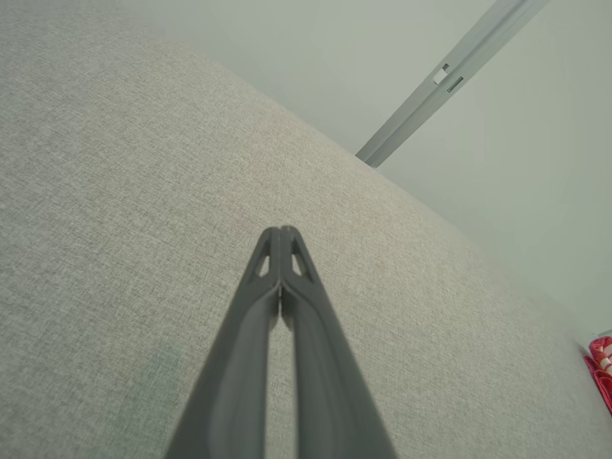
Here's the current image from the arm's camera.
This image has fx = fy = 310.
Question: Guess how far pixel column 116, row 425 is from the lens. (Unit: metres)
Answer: That's 0.115 metres.

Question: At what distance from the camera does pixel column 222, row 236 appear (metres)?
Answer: About 0.191 metres.

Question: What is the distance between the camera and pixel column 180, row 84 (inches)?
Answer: Pixel column 180, row 84 sits about 10.3 inches away.

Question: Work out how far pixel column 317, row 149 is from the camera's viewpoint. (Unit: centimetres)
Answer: Somewhere near 34.5 centimetres.

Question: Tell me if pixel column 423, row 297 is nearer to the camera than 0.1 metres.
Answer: No

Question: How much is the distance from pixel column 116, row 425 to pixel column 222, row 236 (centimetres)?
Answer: I get 10.8 centimetres.

